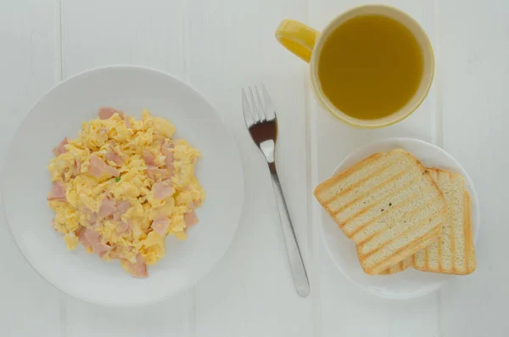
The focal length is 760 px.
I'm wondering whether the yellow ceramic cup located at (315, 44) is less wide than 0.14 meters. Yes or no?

Yes

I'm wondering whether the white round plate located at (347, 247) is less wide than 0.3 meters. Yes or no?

Yes

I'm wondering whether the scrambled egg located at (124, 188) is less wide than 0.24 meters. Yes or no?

Yes

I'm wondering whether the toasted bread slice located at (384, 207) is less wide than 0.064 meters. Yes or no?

No

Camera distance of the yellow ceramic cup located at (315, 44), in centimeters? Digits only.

60.3

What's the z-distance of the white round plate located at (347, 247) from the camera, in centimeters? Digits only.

68.5

